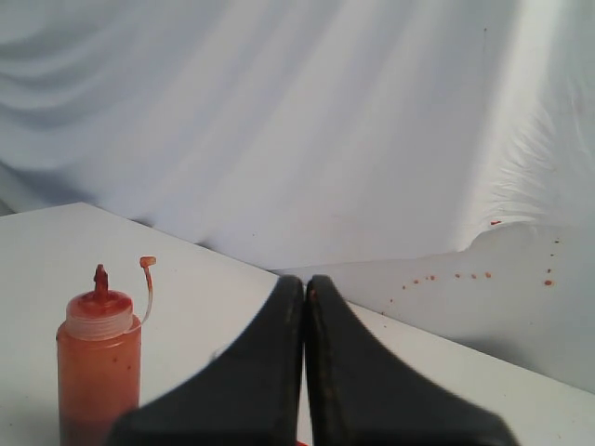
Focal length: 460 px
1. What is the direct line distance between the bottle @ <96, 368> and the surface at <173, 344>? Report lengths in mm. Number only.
264
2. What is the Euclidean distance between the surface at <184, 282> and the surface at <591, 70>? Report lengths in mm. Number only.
696
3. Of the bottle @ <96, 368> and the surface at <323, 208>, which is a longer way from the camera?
surface at <323, 208>
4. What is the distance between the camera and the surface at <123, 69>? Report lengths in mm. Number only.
1002
